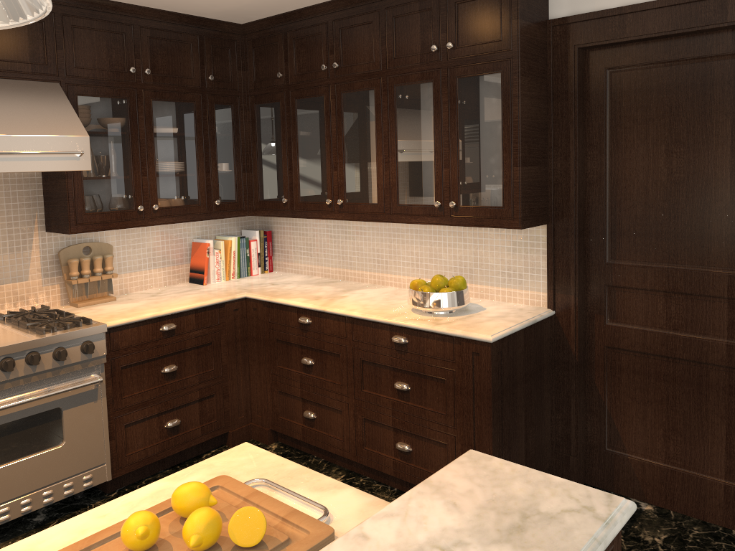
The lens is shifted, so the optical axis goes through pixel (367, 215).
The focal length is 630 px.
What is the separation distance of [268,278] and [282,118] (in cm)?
109

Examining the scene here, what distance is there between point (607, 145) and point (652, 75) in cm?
37

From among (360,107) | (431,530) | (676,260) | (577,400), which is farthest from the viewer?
(360,107)

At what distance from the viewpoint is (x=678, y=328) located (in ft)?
9.51

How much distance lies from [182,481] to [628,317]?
7.47 feet

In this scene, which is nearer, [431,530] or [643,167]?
[431,530]

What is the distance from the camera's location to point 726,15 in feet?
8.47

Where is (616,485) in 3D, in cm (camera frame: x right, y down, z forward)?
(123, 133, 313)

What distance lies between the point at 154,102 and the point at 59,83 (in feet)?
1.78

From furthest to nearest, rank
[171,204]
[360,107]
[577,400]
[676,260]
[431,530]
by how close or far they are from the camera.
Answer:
[171,204], [360,107], [577,400], [676,260], [431,530]

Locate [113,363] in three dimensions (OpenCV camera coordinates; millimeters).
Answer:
(-1294, 752, 3223)

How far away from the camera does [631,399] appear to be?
10.1 ft

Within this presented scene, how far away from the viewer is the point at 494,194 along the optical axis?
3.02 meters

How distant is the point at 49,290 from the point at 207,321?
35.0 inches

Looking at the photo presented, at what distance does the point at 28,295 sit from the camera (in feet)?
11.4

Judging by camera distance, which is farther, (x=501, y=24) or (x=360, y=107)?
(x=360, y=107)

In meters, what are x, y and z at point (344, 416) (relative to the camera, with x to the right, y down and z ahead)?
(-0.12, 1.07, 3.38)

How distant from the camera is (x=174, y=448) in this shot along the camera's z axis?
351cm

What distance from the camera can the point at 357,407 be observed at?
331 centimetres

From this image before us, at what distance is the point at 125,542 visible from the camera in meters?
1.20

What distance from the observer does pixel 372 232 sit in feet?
12.9

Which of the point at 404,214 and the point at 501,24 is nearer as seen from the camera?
the point at 501,24

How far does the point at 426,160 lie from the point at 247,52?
5.20 feet
